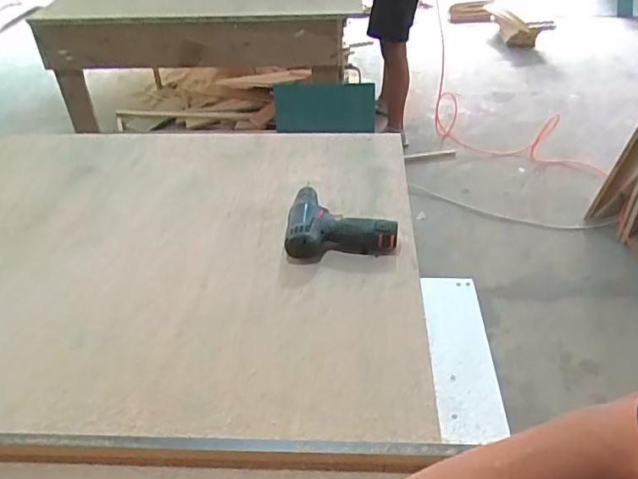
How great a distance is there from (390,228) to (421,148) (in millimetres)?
1790

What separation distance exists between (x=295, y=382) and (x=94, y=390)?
26.5cm

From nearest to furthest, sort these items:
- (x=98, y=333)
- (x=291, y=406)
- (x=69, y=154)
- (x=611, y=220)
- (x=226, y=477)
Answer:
(x=226, y=477), (x=291, y=406), (x=98, y=333), (x=69, y=154), (x=611, y=220)

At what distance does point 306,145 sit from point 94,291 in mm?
534

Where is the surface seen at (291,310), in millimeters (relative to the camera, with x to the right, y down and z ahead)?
(-41, 106, 819)

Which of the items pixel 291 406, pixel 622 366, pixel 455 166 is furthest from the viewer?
pixel 455 166

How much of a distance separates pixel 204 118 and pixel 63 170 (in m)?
1.79

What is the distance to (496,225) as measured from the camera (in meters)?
2.17

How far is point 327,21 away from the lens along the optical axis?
1.84 m

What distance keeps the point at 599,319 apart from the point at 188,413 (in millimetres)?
1541

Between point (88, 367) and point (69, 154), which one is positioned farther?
point (69, 154)

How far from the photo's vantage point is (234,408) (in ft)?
2.31

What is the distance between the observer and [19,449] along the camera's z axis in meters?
0.64

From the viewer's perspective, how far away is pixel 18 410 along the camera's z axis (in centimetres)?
70.1

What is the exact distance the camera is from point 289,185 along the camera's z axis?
1.08 m

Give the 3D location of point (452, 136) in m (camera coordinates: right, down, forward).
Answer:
(0.650, -0.498, 2.641)

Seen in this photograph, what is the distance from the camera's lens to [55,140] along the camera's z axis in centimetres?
122.2

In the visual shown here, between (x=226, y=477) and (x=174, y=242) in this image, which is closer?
(x=226, y=477)

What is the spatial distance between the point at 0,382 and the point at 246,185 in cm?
52.2

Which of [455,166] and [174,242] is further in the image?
[455,166]

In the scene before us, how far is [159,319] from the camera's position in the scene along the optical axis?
2.718ft

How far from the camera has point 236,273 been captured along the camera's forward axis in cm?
89.6

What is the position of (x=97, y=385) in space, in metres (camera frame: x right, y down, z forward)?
(-0.295, 0.194, 0.743)
